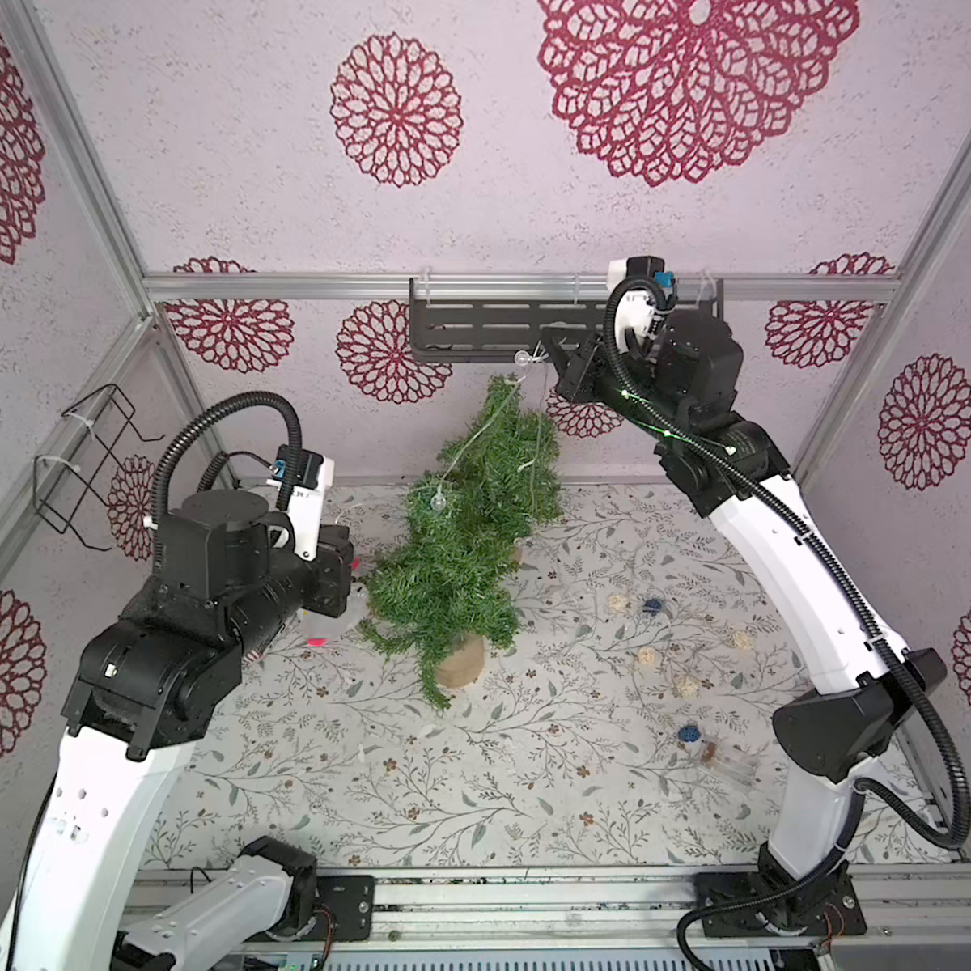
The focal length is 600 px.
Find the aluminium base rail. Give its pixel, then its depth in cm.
(624, 910), 76.3 cm
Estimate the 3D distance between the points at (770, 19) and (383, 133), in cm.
48.6
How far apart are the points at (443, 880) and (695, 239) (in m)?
0.979
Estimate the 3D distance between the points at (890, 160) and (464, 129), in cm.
58.6
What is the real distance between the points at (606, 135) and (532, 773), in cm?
88.3
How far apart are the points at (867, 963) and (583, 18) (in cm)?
117.8
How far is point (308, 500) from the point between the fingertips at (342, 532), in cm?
11.0
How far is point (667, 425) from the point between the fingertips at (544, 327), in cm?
19.5
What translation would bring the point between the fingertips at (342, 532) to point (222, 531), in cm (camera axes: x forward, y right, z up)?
-22.1, -2.6, -0.1
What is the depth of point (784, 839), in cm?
64.2
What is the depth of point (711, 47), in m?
0.731
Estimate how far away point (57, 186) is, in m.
0.787
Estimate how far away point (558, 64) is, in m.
0.741
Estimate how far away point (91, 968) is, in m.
0.373
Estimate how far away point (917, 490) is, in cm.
95.3
